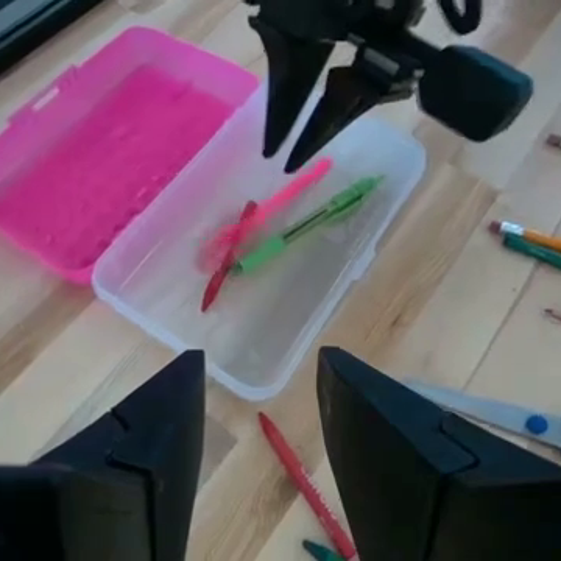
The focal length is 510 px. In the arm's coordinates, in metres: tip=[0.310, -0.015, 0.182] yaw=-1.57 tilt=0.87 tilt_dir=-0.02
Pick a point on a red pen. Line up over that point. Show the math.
Red pen: at (296, 468)
Where the gripper would land: (231, 496)
Offset right in the image: about 0.036 m
Offset up in the image: about 0.014 m
Image right, in the arm's axes = (cos(yaw), sin(yaw)) = (cos(-1.57), sin(-1.57)) = (0.001, -1.000)
Image up, in the arm's axes = (-sin(yaw), cos(yaw)) = (1.000, 0.001)
Move = offset right * image right + offset up * image up = 0.036 * (0.001, -1.000) + 0.014 * (1.000, 0.001) = (0.014, -0.036) m
Goal = tip + move = (0.310, -0.015) + (0.014, -0.036) = (0.324, -0.051) m
Length of the move = sqrt(0.014^2 + (-0.036)^2) = 0.039 m
Already lined up (within 0.02 m)? 0.039 >= 0.02, so no
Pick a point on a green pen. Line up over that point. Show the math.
Green pen: at (317, 217)
Where the gripper would land: (231, 496)
Offset right in the image: about 0.061 m
Offset up in the image: about 0.178 m
Image right, in the arm's axes = (cos(yaw), sin(yaw)) = (cos(-1.57), sin(-1.57)) = (0.001, -1.000)
Image up, in the arm's axes = (-sin(yaw), cos(yaw)) = (1.000, 0.001)
Move = offset right * image right + offset up * image up = 0.061 * (0.001, -1.000) + 0.178 * (1.000, 0.001) = (0.178, -0.061) m
Goal = tip + move = (0.310, -0.015) + (0.178, -0.061) = (0.488, -0.076) m
Length of the move = sqrt(0.178^2 + (-0.061)^2) = 0.188 m
Already lined up (within 0.02 m)? 0.188 >= 0.02, so no
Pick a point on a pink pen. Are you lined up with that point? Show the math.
Pink pen: at (281, 197)
Where the gripper would land: (231, 496)
Offset right in the image: about 0.037 m
Offset up in the image: about 0.197 m
Image right, in the arm's axes = (cos(yaw), sin(yaw)) = (cos(-1.57), sin(-1.57)) = (0.001, -1.000)
Image up, in the arm's axes = (-sin(yaw), cos(yaw)) = (1.000, 0.001)
Move = offset right * image right + offset up * image up = 0.037 * (0.001, -1.000) + 0.197 * (1.000, 0.001) = (0.197, -0.037) m
Goal = tip + move = (0.310, -0.015) + (0.197, -0.037) = (0.507, -0.052) m
Length of the move = sqrt(0.197^2 + (-0.037)^2) = 0.200 m
Lined up (within 0.02 m)? 0.200 >= 0.02, so no
